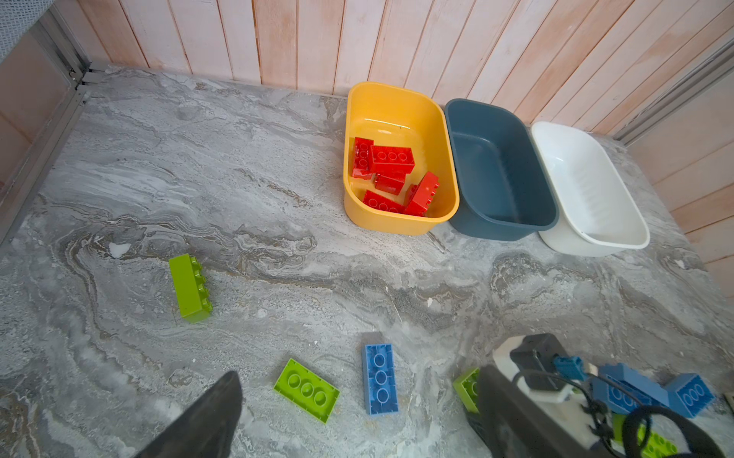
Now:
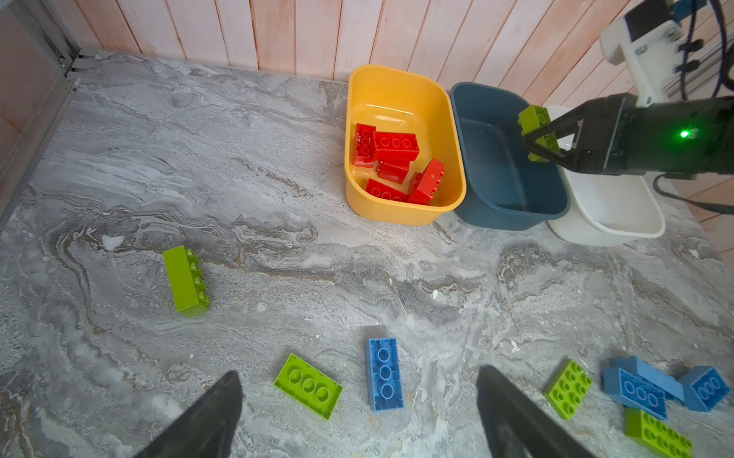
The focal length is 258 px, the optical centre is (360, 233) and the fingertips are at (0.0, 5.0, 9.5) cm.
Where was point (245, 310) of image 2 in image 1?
[246, 316]
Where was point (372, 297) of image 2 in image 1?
[368, 304]
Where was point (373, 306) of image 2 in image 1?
[369, 313]
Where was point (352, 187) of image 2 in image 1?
[350, 198]
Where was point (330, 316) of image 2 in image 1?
[328, 323]
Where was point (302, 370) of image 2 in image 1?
[300, 375]
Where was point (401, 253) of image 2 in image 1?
[397, 262]
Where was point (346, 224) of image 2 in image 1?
[344, 234]
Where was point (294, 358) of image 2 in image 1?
[293, 363]
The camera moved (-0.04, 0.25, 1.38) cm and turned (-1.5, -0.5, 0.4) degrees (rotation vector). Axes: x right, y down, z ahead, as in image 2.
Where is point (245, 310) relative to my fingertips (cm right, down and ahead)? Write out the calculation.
Same point in image 1: (246, 316)
Lens distortion: small
With the camera's turn undone = (246, 316) rotated by (1.5, 0.5, -0.4) degrees = (250, 309)
Shift in x = 250 - 245 = 5 px, too small to triangulate
Depth by eye ≈ 28.6 cm
Right of the camera ≈ -12.8 cm
Down from the camera ≈ 8.0 cm
From the fingertips = (right, down, depth) - fingertips = (-12.8, 8.0, 28.6) - (0.0, 5.0, 9.5) = (-12.8, 3.0, 19.1) cm
Would the fingertips close on that exact spot? no
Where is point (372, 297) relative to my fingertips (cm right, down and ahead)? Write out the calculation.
Same point in image 1: (368, 304)
Lens distortion: small
With the camera's turn undone = (368, 304) rotated by (1.5, 0.5, -0.4) degrees = (371, 297)
Shift in x = 371 - 372 = -1 px, too small to triangulate
Depth by eye ≈ 32.0 cm
Right of the camera ≈ 1.4 cm
Down from the camera ≈ 7.4 cm
From the fingertips = (right, down, depth) - fingertips = (1.4, 7.4, 32.0) - (0.0, 5.0, 9.5) = (1.4, 2.4, 22.5) cm
Would the fingertips close on that exact spot? no
